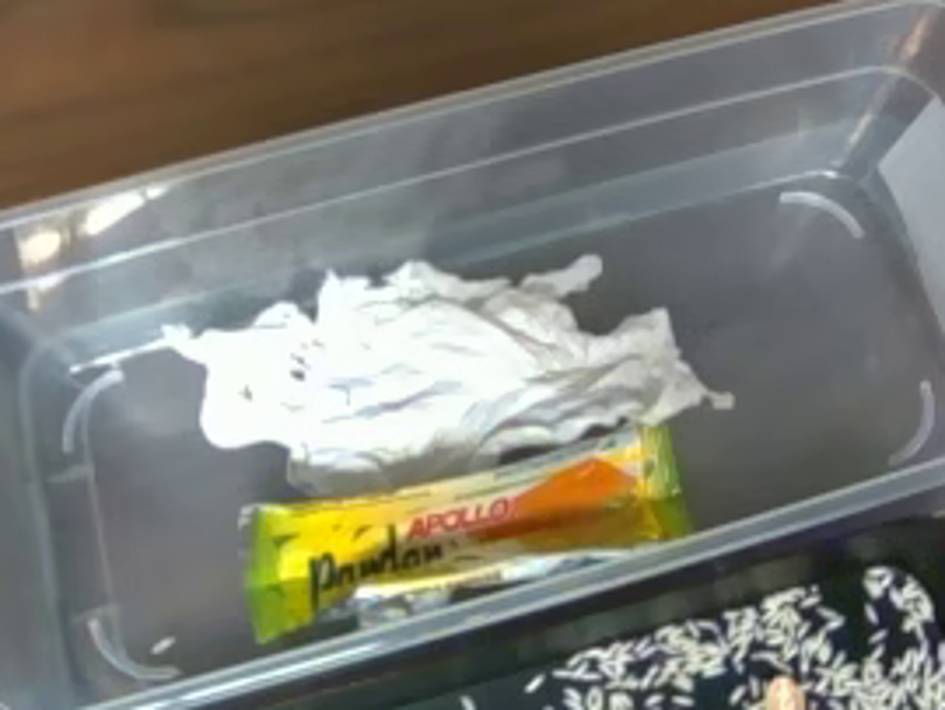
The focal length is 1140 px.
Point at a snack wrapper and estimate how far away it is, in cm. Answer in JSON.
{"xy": [484, 529], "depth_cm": 34.3}
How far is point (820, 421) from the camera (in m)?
0.38
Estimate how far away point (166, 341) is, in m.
0.38
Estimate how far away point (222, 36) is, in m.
0.44
